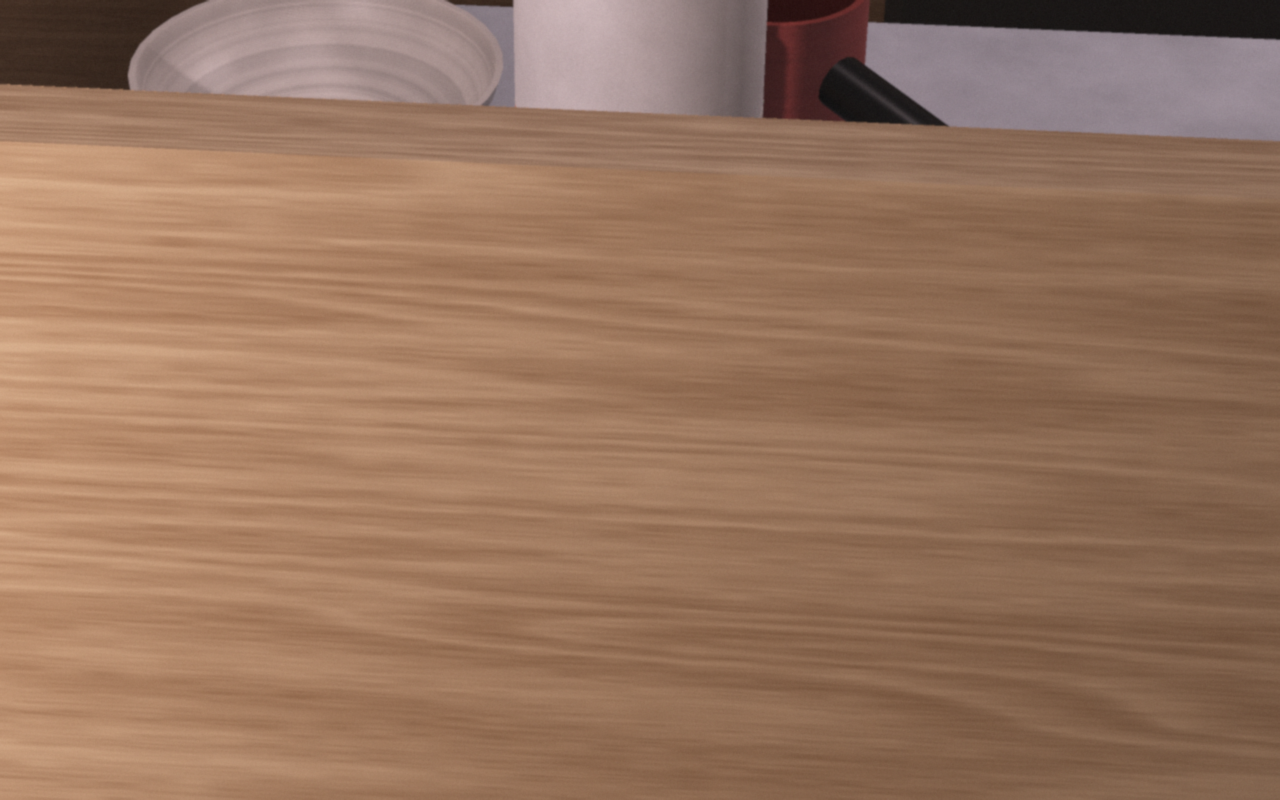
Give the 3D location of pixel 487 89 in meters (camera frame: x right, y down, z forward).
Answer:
(-0.068, -0.138, 1.173)

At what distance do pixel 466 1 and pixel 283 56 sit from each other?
6.371 feet

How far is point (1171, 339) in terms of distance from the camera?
0.463 meters

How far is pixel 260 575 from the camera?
0.508m

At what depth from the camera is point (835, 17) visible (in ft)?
3.647

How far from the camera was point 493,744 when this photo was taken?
0.529 m

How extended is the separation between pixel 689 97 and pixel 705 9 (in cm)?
3.2

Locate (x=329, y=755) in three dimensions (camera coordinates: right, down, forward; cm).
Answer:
(-6.3, 7.2, 53.4)

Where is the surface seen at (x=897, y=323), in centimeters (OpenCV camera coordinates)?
(4.5, -1.3, 46.5)

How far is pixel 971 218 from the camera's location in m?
0.451

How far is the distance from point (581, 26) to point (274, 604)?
0.403m

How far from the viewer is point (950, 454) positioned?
18.91 inches

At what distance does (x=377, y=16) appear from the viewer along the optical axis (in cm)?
125.7

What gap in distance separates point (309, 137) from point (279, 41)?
814 millimetres

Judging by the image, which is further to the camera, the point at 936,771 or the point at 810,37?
the point at 810,37

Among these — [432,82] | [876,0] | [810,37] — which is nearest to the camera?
[810,37]

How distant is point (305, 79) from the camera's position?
1251 mm

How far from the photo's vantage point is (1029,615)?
1.643ft

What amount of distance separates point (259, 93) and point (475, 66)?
0.346 ft

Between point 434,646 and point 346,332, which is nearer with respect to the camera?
point 346,332

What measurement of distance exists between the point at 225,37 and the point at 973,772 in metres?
0.803

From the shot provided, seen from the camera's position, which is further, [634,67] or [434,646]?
[634,67]

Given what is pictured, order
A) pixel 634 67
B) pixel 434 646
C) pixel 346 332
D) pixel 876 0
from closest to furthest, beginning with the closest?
pixel 346 332, pixel 434 646, pixel 634 67, pixel 876 0
